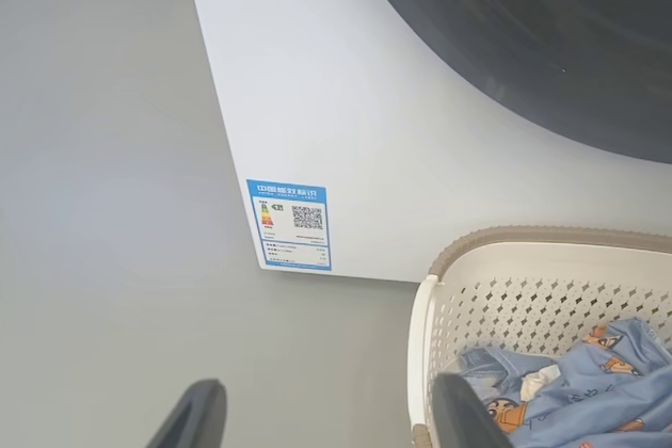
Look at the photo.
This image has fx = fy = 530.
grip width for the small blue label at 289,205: 0.065 metres
